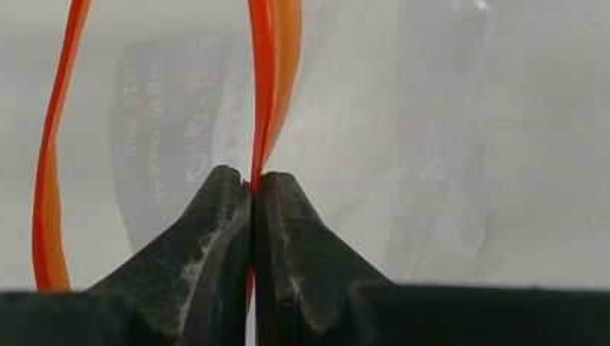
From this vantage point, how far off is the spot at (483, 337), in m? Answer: ~0.035 metres
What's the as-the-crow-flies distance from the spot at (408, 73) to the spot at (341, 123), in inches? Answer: ~2.0 inches
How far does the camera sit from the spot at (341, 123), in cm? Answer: ~39.7 centimetres
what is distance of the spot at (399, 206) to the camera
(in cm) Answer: ~38.6 centimetres
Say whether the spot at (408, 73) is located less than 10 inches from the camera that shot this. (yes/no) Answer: no
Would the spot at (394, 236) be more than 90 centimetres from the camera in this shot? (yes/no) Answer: no
